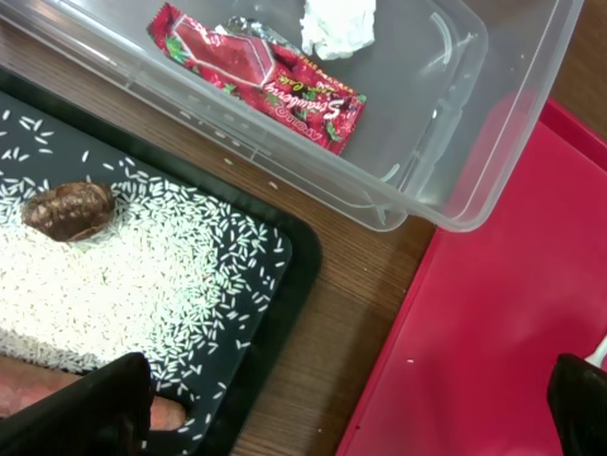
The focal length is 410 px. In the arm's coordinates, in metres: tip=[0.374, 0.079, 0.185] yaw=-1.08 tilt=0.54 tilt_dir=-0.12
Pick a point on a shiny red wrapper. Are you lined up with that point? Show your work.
Shiny red wrapper: at (264, 80)
Going straight down, the gripper lands at: (258, 271)
Error right in the picture ~ 0.002 m
Error up in the picture ~ 0.125 m
Picture right, in the arm's axes = (cos(yaw), sin(yaw)) = (cos(-1.08), sin(-1.08)) = (0.471, -0.882)
Picture up, in the arm's axes = (-sin(yaw), cos(yaw)) = (0.882, 0.471)
Move = error right * picture right + error up * picture up = 0.002 * (0.471, -0.882) + 0.125 * (0.882, 0.471) = (0.111, 0.057) m
New position = tip + move = (0.374, 0.079) + (0.111, 0.057) = (0.485, 0.136) m
Distance to move = sqrt(0.111**2 + 0.057**2) = 0.125 m
Lined up (within 0.02 m)? 0.125 >= 0.02, so no
